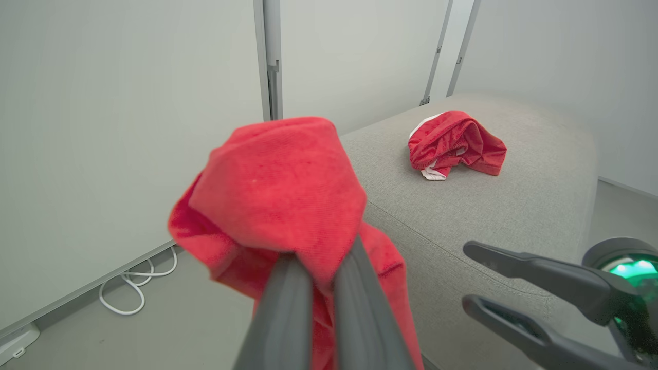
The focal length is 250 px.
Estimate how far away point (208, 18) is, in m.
0.534
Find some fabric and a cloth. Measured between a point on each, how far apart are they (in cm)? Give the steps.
Fabric: pixel (519, 209), depth ≈ 41.7 cm
Cloth: pixel (451, 142), depth ≈ 44.0 cm
Difference in the image plane ≈ 16.0 cm
Depth difference = 44.0 - 41.7 = 2.3 cm
Total distance = √(difference in the image plane² + depth difference²) = √(16.0² + 2.3²) = 16.2 cm
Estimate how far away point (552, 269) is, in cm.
12.5
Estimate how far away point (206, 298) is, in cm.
63.4
